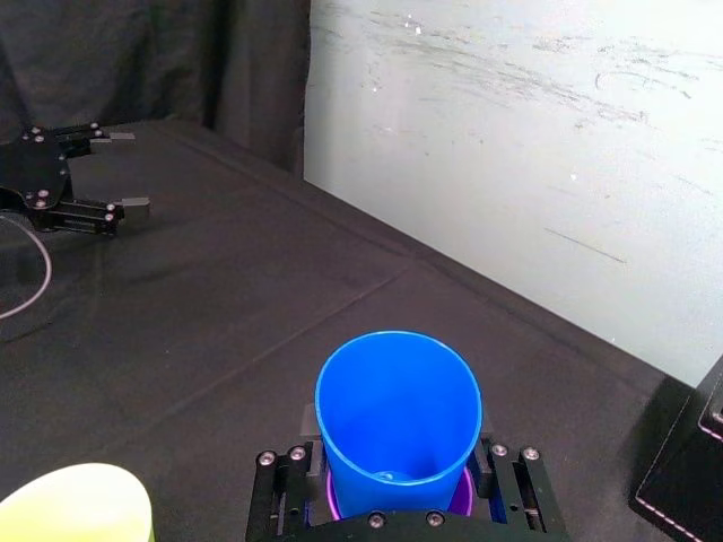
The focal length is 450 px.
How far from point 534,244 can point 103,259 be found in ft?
1.930

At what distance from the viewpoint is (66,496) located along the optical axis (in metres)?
0.186

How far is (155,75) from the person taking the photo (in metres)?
0.725

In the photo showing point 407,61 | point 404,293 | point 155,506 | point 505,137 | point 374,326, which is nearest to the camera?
point 155,506

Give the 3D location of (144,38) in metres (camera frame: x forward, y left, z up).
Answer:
(0.686, 0.346, 0.373)

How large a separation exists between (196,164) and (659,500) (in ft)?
2.092

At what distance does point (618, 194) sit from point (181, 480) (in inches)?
23.46

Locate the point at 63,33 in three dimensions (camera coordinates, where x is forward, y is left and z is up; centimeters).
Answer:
(63.7, 43.6, 35.4)

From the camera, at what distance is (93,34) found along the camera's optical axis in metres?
0.652

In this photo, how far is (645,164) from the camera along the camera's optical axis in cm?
55.1

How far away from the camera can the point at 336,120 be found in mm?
919

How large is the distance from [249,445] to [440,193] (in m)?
0.605

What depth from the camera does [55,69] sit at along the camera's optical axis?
2.147 ft

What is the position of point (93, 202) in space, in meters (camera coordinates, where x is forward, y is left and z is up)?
(0.319, 0.197, 0.055)

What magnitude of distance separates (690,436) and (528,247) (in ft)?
1.641

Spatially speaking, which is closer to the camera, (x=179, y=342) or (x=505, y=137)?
(x=179, y=342)

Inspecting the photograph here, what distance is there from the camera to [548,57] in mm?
589

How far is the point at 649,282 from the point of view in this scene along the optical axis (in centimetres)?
59.7

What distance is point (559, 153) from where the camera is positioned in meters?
0.622

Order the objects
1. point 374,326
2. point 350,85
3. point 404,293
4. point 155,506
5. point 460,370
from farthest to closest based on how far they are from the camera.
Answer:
point 350,85 → point 404,293 → point 374,326 → point 155,506 → point 460,370

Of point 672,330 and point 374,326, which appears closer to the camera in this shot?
point 374,326

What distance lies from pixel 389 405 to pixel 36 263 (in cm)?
41.0

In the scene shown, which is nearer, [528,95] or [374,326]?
[374,326]
